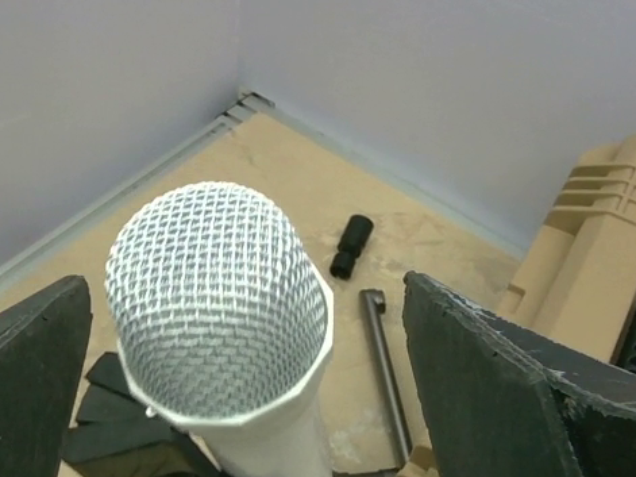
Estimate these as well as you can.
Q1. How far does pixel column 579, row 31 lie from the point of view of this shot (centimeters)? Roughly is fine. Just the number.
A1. 51

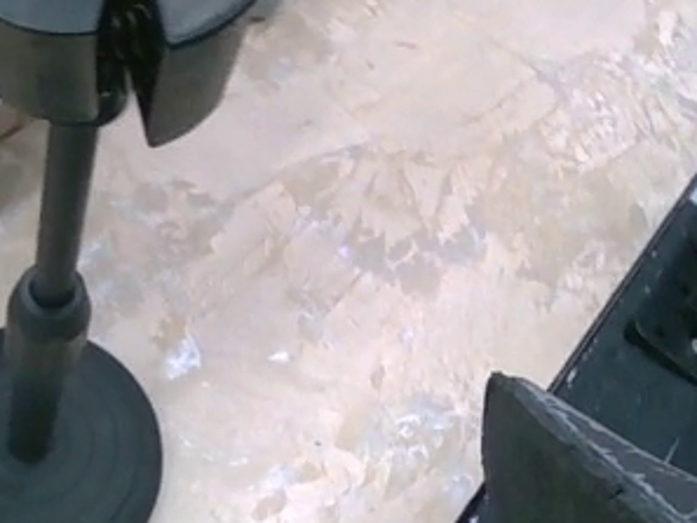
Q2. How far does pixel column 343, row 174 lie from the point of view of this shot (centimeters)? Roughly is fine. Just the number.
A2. 56

